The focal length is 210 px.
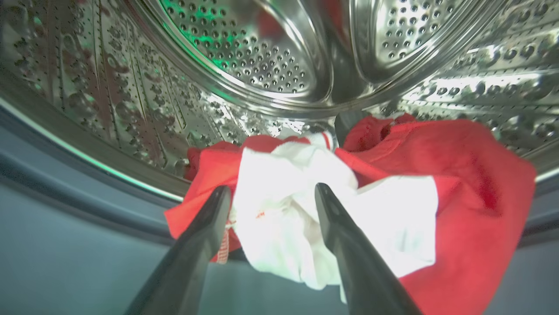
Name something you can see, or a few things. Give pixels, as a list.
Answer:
- red-and-white clothes (393, 210)
- drum (244, 57)

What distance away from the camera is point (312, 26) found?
289 mm
